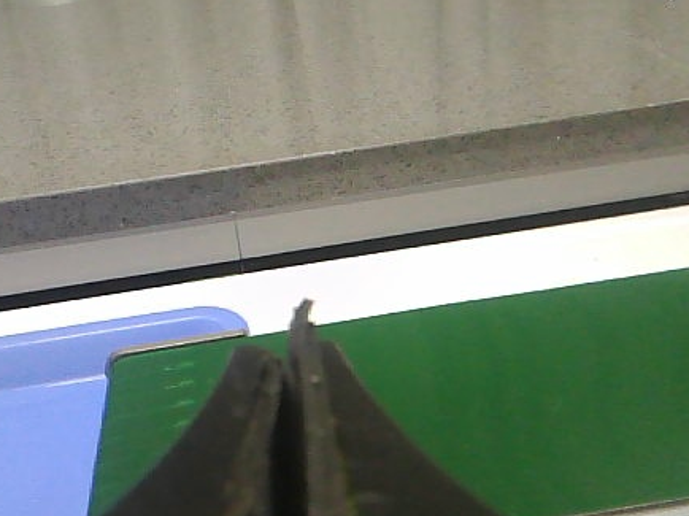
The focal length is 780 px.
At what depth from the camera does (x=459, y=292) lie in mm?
571

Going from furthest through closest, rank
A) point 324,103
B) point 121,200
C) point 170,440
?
point 324,103
point 121,200
point 170,440

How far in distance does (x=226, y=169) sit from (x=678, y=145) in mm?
346

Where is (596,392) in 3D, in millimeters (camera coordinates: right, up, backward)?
(116, -62, -380)

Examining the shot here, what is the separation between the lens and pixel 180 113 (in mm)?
668

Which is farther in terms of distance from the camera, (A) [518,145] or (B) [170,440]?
(A) [518,145]

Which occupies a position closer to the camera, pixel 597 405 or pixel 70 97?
pixel 597 405

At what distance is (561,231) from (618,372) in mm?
258

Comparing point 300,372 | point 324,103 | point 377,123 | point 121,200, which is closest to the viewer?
point 300,372

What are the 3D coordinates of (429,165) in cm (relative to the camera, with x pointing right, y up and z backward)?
(6.4, 7.0, -59.5)

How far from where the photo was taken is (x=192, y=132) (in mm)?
631

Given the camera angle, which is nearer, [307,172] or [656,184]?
[307,172]

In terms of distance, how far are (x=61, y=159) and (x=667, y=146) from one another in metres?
0.47

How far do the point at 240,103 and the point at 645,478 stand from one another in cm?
46.2

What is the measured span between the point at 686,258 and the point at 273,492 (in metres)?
0.58

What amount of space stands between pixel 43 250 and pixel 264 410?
0.54 meters

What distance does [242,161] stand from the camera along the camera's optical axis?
0.58 meters

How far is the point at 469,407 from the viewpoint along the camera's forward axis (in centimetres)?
37.6

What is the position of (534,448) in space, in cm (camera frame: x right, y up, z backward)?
(8.2, -8.2, -35.4)

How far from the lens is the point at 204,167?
0.57 metres

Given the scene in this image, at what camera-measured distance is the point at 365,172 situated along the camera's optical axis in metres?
0.59

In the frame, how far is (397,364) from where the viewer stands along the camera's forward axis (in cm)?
40.5

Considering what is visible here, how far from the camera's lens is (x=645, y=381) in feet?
1.26
